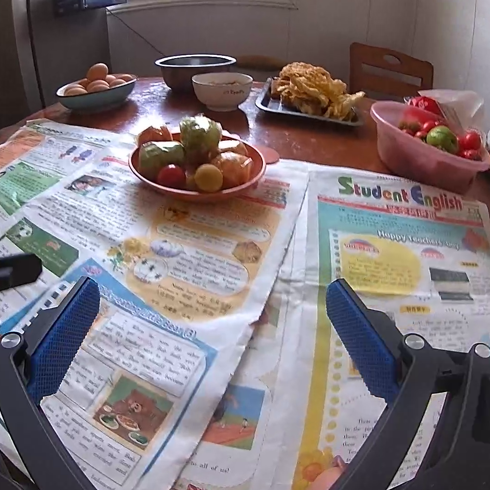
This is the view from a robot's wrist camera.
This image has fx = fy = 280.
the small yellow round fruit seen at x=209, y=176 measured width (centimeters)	2.7
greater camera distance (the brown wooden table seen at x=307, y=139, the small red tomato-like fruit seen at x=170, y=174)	brown wooden table
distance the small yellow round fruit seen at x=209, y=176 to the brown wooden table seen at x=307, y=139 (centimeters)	23.6
